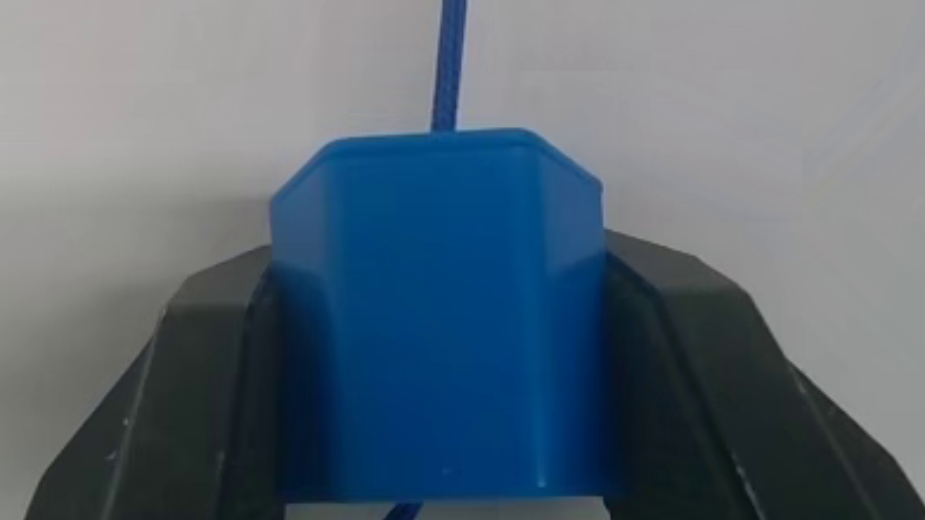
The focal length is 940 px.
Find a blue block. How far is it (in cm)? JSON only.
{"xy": [438, 256], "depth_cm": 7.8}
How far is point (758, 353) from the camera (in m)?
0.068
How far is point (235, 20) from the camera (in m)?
0.113
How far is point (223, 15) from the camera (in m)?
0.113
